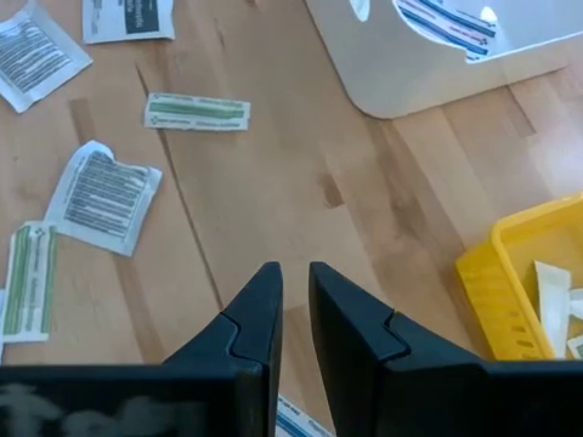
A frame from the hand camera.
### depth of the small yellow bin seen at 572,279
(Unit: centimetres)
24.3 centimetres.

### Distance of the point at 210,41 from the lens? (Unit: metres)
0.244 metres.

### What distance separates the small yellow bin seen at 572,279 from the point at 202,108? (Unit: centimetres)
24.1 centimetres.

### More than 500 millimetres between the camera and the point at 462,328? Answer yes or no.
No.

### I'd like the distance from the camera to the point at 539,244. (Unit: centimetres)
24.5 centimetres.

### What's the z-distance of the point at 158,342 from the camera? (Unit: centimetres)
19.6 centimetres.

